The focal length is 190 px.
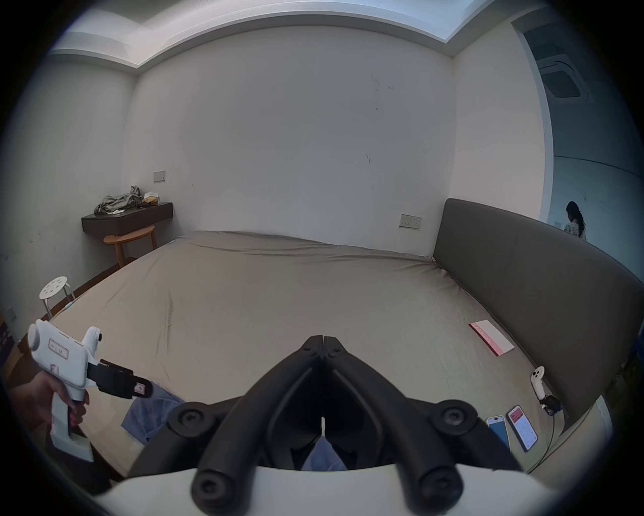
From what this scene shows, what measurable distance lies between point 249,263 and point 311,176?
0.73 meters

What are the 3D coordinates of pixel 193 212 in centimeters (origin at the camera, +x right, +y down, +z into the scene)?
(-109.3, -39.0, 136.8)

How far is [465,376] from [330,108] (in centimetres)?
159.3

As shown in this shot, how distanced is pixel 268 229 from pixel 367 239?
0.75 meters

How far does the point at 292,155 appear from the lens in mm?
1197

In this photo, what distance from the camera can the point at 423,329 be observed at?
61.6cm

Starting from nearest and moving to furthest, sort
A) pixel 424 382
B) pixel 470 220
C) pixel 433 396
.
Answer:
pixel 433 396, pixel 424 382, pixel 470 220

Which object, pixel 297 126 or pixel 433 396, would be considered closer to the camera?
pixel 433 396

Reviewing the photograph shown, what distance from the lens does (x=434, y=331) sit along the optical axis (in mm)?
600

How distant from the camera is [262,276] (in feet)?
2.82

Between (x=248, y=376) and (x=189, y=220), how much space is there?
1536mm

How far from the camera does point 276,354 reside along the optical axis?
1.536 feet

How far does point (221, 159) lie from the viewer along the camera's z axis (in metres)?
1.21

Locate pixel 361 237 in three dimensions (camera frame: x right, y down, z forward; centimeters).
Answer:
(29.4, -16.0, 140.0)

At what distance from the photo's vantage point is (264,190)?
129.6 centimetres

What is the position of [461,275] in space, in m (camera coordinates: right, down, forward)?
(0.876, 0.109, 0.990)

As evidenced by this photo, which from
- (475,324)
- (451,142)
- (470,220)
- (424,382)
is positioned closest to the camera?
(424,382)

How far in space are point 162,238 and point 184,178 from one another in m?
0.68

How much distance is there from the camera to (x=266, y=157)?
47.50 inches

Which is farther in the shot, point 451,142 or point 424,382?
point 451,142

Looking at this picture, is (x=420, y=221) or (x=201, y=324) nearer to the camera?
(x=201, y=324)

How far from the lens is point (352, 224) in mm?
1368

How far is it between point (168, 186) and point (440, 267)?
2376 millimetres
